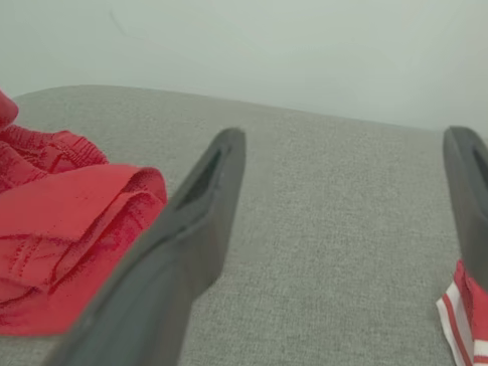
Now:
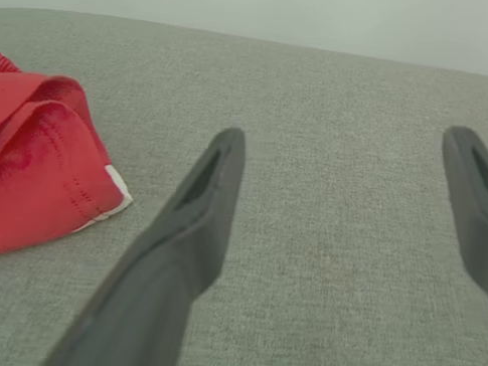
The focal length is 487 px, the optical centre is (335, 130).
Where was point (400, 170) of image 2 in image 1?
[442, 247]
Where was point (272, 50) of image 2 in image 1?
[317, 125]
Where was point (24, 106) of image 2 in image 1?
[119, 197]
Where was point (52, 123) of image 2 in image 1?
[139, 209]
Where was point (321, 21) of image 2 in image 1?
[360, 89]
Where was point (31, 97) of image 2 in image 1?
[124, 188]
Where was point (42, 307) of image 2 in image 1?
out of view
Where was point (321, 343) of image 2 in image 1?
out of view
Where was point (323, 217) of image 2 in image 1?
[373, 295]
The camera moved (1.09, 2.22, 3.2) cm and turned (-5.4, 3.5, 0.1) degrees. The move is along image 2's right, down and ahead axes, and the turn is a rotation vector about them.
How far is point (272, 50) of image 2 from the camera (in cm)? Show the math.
Match in image 1: (317, 125)
Lens distortion: small
With the camera's turn undone = (317, 125) rotated by (5.4, -3.5, -0.1) degrees = (287, 79)
Parallax in y = 79 - 50 = 29 px
Pixels from centre = 79 - 130 = -51 px
Depth = (focal length * move down - pixels from centre * move ahead) / parallax = (487 * 2.22 - (-51) * 3.2) / 29 = (1081.14 - (-163.2)) / 29 = 1244.34 / 29 = 42.9 cm
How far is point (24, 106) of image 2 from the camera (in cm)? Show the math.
Match in image 1: (119, 197)
Lens distortion: small
With the camera's turn undone = (119, 197) rotated by (5.4, -3.5, -0.1) degrees = (85, 152)
Parallax in x = 85 - 24 = 61 px
Pixels from centre = 85 - 335 = -250 px
Depth = (focal length * move right - pixels from centre * move ahead) / parallax = (487 * 1.09 - (-250) * 3.2) / 61 = (530.83 - (-800)) / 61 = 1330.83 / 61 = 21.8 cm
